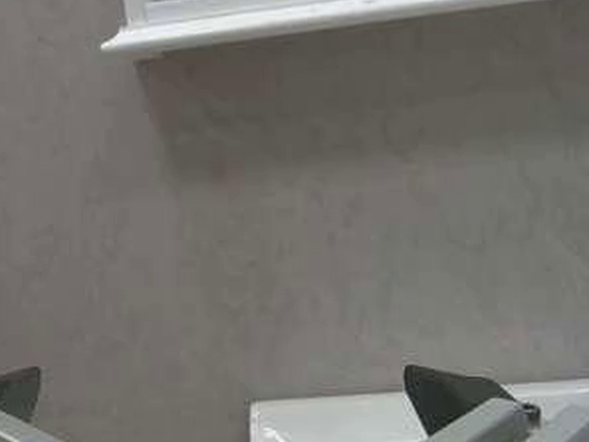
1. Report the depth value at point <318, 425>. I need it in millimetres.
The camera is 792 mm from point <318, 425>.
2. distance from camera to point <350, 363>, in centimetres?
About 81.6 cm from the camera.
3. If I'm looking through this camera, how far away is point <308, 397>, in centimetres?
It's 82.1 cm away.
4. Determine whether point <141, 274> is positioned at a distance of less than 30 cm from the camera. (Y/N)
N
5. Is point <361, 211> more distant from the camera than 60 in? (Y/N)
N
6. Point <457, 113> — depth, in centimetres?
Point <457, 113> sits about 77.0 cm away.
